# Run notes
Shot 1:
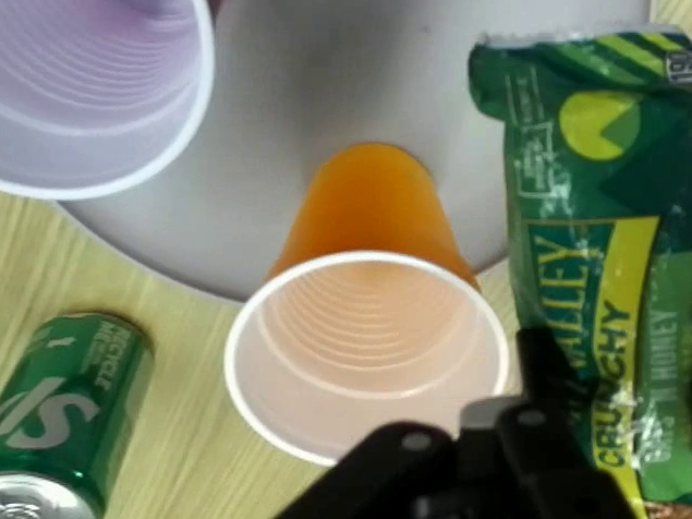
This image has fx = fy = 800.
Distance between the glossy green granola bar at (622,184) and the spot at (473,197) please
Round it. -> 23 cm.
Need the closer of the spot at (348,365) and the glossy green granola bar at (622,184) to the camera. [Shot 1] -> The glossy green granola bar at (622,184).
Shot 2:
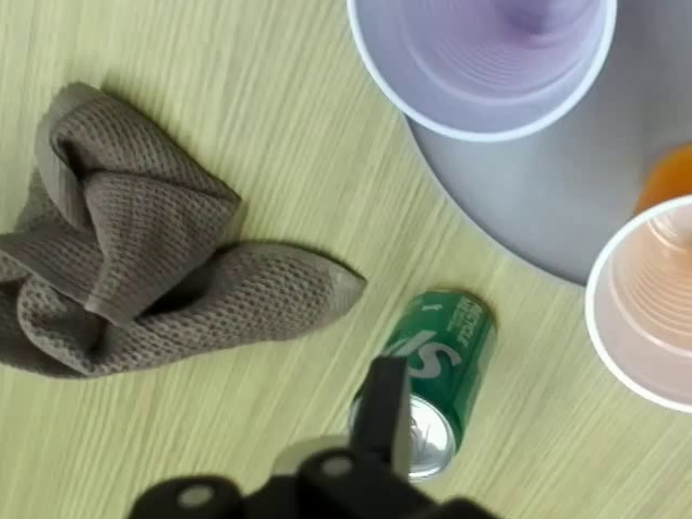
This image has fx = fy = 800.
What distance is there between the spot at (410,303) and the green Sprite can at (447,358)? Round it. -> 8 cm.
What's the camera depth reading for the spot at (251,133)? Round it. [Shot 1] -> 35 cm.
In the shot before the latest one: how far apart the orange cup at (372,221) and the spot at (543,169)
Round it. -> 13 cm.
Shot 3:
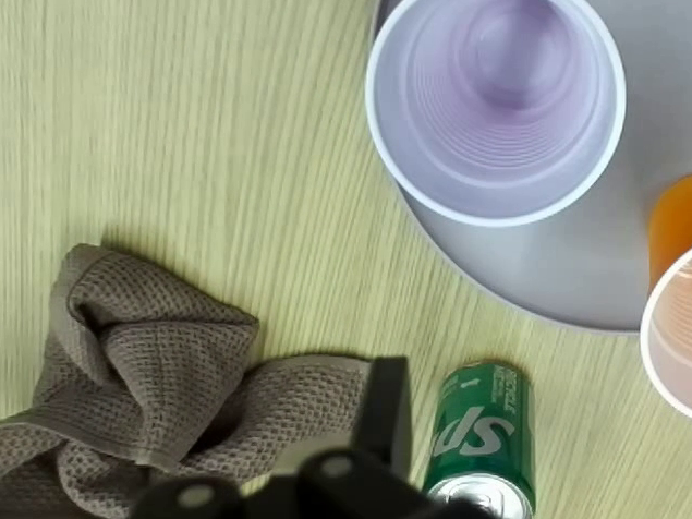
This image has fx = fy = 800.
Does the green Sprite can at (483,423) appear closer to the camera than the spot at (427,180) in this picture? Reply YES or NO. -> NO.
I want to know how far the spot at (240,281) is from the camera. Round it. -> 47 cm.
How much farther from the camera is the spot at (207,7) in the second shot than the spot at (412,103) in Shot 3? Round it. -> 11 cm.
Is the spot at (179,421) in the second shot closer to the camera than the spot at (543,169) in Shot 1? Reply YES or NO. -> NO.
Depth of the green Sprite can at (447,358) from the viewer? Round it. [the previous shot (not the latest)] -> 39 cm.
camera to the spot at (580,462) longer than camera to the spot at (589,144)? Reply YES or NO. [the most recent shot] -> YES.
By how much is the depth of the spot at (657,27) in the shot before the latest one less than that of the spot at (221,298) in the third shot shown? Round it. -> 13 cm.
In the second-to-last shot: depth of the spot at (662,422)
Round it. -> 44 cm.
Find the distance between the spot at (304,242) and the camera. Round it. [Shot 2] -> 48 cm.
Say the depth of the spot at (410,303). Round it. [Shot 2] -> 47 cm.
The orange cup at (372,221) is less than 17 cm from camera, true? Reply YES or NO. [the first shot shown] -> NO.
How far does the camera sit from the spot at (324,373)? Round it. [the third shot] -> 47 cm.
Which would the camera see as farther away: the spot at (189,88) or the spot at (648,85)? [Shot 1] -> The spot at (189,88).
